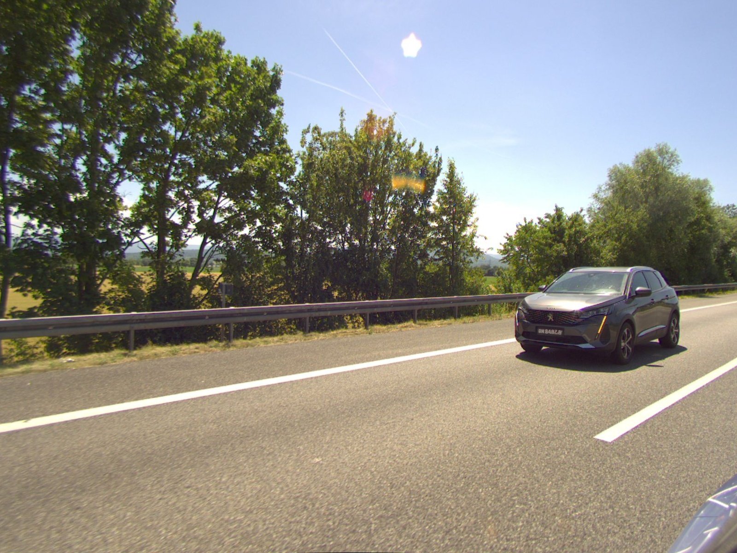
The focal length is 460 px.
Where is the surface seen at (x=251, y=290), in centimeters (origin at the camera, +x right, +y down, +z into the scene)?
(-337, 38, 1308)

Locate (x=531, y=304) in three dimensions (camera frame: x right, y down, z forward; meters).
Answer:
(3.12, 0.53, 8.87)

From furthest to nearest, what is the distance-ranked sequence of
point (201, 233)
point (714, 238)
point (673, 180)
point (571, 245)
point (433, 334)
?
point (714, 238)
point (673, 180)
point (571, 245)
point (201, 233)
point (433, 334)

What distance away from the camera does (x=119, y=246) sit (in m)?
12.2

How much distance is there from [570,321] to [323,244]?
8531 mm

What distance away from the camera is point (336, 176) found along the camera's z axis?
45.4ft

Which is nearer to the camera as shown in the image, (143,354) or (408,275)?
(143,354)

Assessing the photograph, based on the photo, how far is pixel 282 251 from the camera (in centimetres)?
1471

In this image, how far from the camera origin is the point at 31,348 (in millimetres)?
10328

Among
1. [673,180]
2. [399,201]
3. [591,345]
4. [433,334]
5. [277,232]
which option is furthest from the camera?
[673,180]

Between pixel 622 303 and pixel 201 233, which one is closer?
pixel 622 303

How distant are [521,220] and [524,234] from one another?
1.04 m

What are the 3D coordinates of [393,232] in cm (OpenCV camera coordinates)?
(105, -176, 1915)

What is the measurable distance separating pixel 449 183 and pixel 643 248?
22493 mm

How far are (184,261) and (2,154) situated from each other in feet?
15.3

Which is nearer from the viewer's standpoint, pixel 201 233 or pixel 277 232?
pixel 201 233

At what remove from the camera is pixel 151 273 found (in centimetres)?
1207

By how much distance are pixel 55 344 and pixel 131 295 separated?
196cm

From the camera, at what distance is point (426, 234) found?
60.7ft

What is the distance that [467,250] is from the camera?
20.9 m

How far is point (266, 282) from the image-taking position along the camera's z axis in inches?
536

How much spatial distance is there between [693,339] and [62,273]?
46.8 feet

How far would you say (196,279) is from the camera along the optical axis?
12.7 meters
